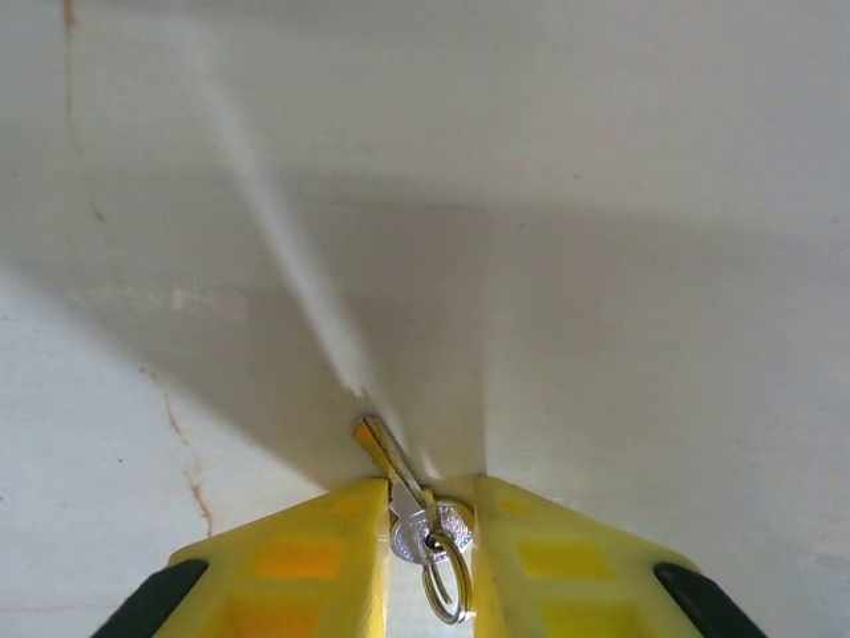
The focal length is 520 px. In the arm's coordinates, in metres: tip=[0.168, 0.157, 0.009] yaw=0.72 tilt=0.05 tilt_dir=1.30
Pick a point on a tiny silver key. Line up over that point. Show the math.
Tiny silver key: pixel (413, 499)
Where the gripper would land: (429, 505)
Gap right in the image ≈ -0.002 m
Gap up in the image ≈ 0.003 m
Image right, in the arm's axes = (cos(yaw), sin(yaw)) = (cos(0.72), sin(0.72)) = (0.752, 0.659)
Image up, in the arm's axes = (-sin(yaw), cos(yaw)) = (-0.659, 0.752)
Move = gap right × image right + gap up × image up = -0.002 × (0.752, 0.659) + 0.003 × (-0.659, 0.752) = (-0.003, 0.001) m
Goal = tip + move = (0.168, 0.157) + (-0.003, 0.001) = (0.165, 0.158) m
Length of the move = √((-0.003)² + 0.001²) = 0.003 m
Already lined up (within 0.02 m)? 0.003 < 0.02, so yes
